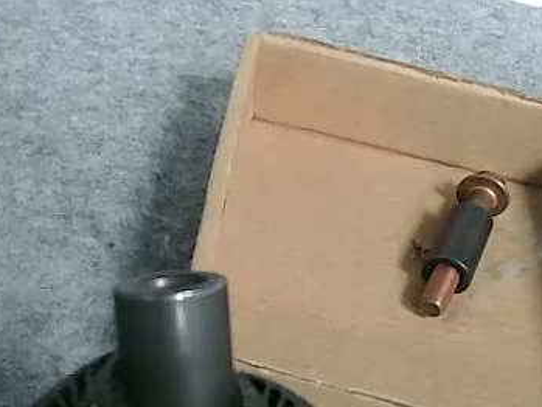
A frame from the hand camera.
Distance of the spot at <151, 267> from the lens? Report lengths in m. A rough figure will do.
~0.24 m
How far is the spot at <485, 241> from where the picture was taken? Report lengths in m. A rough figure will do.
~0.27 m
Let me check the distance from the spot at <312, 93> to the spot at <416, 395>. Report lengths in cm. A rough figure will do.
~13 cm
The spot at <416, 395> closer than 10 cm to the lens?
nope
